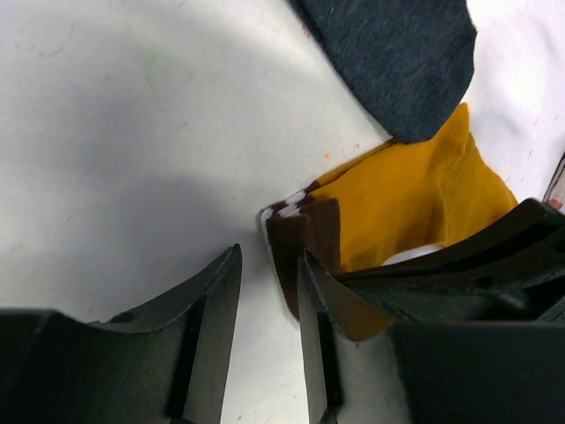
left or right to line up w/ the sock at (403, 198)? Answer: right
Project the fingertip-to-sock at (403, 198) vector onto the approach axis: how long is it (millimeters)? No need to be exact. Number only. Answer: 63
